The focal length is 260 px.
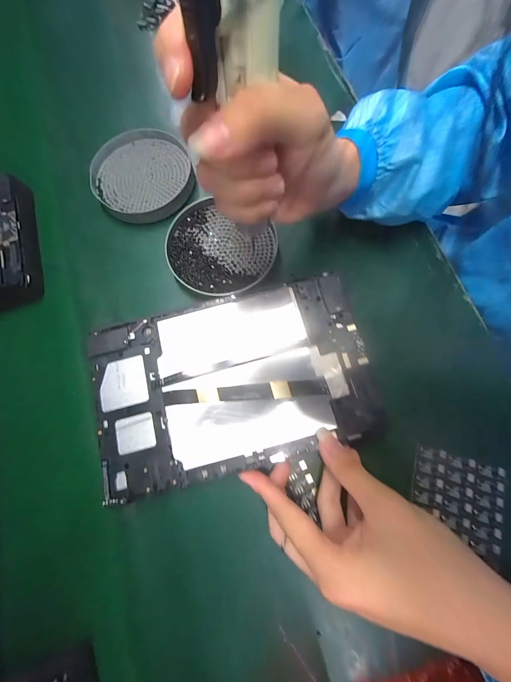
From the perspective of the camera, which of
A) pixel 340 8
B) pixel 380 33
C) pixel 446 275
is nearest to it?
pixel 446 275

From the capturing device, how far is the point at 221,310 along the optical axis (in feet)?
0.82

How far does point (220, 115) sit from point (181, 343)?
0.17m

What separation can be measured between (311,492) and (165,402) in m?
0.15

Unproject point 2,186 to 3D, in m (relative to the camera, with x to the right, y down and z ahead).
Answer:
(-0.292, -0.179, 0.299)

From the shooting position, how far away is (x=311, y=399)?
22.6 cm

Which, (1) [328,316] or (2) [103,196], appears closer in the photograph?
(1) [328,316]

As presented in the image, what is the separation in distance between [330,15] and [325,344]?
0.64m

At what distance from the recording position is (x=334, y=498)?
8.33 inches

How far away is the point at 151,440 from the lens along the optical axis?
8.73 inches

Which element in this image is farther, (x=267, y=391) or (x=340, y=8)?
(x=340, y=8)

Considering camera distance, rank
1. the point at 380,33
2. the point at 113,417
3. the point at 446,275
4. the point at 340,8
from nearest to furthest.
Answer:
the point at 113,417 < the point at 446,275 < the point at 340,8 < the point at 380,33

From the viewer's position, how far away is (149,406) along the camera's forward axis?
22.9cm

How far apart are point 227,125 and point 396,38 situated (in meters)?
0.72

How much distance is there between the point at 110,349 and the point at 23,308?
0.471 feet

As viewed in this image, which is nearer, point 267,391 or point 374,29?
point 267,391

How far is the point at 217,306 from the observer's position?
0.824 ft

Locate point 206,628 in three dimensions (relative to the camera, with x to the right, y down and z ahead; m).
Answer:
(-0.051, 0.294, 0.265)

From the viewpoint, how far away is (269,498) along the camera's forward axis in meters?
0.19

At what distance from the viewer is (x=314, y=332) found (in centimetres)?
23.7

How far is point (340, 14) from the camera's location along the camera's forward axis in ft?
1.56

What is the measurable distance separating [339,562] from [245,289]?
0.22m

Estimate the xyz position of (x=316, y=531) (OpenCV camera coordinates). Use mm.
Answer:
(41, 128, 175)
